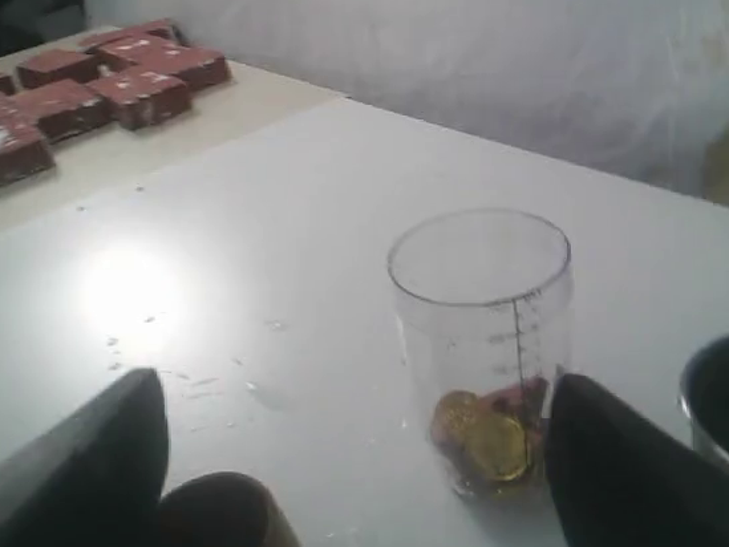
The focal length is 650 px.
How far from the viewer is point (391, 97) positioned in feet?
3.472

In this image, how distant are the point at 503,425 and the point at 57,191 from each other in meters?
0.855

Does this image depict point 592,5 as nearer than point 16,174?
Yes

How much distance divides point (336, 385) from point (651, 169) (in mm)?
450

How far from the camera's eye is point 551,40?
766 mm

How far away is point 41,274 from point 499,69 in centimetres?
61.2

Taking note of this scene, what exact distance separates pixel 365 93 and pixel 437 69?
0.193m

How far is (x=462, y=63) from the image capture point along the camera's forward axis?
900 mm

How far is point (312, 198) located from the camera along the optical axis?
784 millimetres

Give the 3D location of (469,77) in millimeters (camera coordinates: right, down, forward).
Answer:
(144, -269, 901)

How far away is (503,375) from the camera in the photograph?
325 mm

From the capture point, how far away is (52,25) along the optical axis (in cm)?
188.4

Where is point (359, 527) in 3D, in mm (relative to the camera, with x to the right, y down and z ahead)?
(-3, 145, 378)

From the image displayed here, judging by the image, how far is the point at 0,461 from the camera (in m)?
0.085

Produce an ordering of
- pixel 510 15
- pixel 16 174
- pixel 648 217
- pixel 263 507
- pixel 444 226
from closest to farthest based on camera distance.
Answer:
pixel 263 507 < pixel 444 226 < pixel 648 217 < pixel 510 15 < pixel 16 174

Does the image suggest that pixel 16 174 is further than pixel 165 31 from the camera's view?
No

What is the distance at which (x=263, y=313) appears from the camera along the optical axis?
58.6 centimetres

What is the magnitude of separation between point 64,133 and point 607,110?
0.980 metres

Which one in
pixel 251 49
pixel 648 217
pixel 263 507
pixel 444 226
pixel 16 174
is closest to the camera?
pixel 263 507

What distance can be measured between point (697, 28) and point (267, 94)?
30.75 inches

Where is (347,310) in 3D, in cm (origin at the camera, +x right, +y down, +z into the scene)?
(-1.5, 3.2, 56.8)

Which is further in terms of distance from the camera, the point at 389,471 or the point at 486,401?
the point at 389,471

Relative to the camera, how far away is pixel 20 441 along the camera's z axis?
0.089 metres
